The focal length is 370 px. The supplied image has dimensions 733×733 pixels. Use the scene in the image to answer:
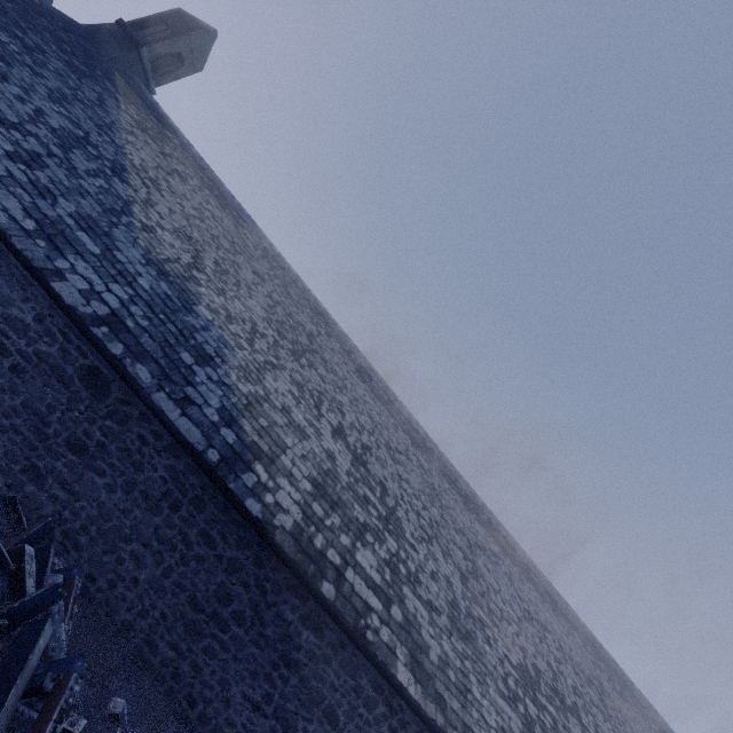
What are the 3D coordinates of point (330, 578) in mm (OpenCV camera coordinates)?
(-671, 3954, 6820)

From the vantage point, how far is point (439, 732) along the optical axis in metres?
6.67

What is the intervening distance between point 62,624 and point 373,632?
4862mm

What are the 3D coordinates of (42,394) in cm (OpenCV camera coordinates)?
(-522, 45, 591)

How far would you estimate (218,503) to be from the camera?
641 cm

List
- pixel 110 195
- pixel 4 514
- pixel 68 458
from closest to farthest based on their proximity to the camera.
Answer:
1. pixel 4 514
2. pixel 68 458
3. pixel 110 195

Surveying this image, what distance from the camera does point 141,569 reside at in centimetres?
588

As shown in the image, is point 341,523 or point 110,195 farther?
point 110,195

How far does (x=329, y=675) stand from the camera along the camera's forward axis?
21.2 ft

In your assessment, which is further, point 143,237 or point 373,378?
point 373,378

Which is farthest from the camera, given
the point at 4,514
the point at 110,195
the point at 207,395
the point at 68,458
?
the point at 110,195

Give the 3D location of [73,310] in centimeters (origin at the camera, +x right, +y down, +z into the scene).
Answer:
(-487, -92, 610)

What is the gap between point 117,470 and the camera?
6.04 m

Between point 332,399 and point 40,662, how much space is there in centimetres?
778

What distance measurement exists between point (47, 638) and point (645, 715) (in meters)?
21.7

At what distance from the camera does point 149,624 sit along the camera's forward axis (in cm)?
578

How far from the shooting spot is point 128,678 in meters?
5.16

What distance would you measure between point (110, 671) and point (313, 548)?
3231mm

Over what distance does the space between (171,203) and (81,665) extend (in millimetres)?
10469

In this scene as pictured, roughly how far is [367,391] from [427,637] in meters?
7.56

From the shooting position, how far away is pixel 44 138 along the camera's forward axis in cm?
805

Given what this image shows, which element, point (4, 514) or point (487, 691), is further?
point (487, 691)

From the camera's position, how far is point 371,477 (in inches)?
396
